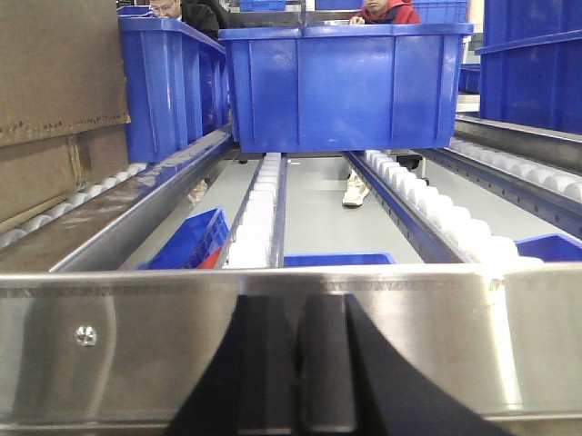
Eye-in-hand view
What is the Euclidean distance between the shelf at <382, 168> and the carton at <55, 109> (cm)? 36.8 cm
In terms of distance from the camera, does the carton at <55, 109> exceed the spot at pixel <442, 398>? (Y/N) Y
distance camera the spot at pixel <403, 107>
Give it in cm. 66.5 cm
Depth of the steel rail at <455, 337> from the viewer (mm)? 175 mm
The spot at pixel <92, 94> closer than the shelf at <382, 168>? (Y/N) Y
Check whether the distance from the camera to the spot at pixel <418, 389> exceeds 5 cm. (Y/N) Y
